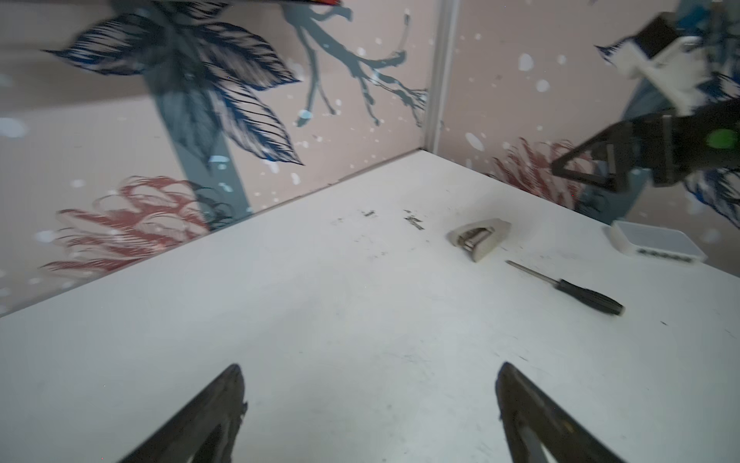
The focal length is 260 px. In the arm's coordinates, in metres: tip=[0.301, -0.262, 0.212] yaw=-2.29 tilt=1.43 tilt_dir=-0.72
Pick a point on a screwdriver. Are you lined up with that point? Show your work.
Screwdriver: pixel (569, 288)
Spot straight below the gripper: below the image
Gap right in the image ≈ 0.292 m
Gap up in the image ≈ 0.208 m
Image right, in the arm's axes = (cos(yaw), sin(yaw)) = (cos(-2.29), sin(-2.29)) = (-0.659, -0.752)
Image up, in the arm's axes = (-sin(yaw), cos(yaw)) = (0.752, -0.659)
Move = gap right × image right + gap up × image up = 0.292 × (-0.659, -0.752) + 0.208 × (0.752, -0.659) = (-0.036, -0.357) m
Goal = tip + move = (0.301, -0.262) + (-0.036, -0.357) = (0.265, -0.619) m
Distance to move = √((-0.036)² + (-0.357)²) = 0.359 m
Lined up (within 0.02 m)? 0.359 ≥ 0.02, so no
